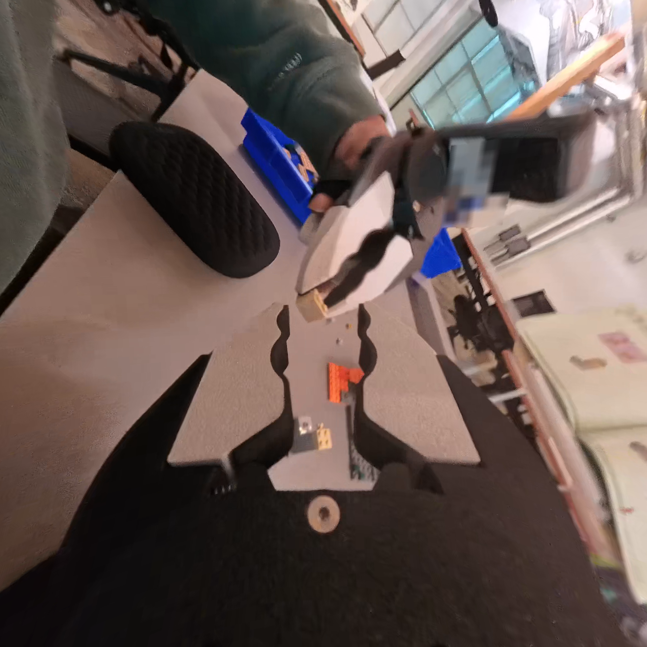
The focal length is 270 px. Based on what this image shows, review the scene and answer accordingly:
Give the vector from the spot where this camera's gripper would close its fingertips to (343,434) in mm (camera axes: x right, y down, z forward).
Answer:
(23, 136, 169)

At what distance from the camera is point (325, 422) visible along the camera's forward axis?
301mm

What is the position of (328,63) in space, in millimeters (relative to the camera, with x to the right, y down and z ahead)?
(4, -222, 231)

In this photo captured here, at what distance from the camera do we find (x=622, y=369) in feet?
1.29

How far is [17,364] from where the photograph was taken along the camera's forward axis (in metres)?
0.15

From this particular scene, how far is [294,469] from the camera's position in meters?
0.25

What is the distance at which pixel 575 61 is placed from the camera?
361.3 centimetres

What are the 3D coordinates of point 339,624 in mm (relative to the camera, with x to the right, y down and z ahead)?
(2, 42, 38)

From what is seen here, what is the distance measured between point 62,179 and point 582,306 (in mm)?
5370

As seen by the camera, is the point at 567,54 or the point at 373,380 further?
the point at 567,54

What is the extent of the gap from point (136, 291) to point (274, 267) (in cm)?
16.6

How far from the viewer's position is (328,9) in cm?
204.1

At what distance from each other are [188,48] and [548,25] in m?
6.23

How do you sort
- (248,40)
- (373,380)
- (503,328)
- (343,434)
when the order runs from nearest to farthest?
(373,380) < (248,40) < (343,434) < (503,328)

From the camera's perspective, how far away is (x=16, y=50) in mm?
116

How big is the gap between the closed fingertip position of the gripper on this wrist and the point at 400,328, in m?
0.05

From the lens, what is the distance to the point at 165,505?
0.177ft

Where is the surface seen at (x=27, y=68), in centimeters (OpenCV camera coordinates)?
(-14.1, -12.1, 12.9)

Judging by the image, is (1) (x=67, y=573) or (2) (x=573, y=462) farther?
(2) (x=573, y=462)

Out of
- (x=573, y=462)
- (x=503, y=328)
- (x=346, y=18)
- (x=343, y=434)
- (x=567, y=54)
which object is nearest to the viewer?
(x=343, y=434)

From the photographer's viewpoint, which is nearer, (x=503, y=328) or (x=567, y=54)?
(x=503, y=328)

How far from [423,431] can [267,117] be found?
1.037 feet

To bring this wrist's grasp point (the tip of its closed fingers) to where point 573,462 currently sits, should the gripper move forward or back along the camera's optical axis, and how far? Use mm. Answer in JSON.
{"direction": "forward", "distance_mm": 220}

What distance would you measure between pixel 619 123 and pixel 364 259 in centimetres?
521.5

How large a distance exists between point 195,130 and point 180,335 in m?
0.29

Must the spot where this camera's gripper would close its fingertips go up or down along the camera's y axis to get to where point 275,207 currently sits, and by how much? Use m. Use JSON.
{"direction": "up", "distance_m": 0.167}

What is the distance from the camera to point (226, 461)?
0.06 metres
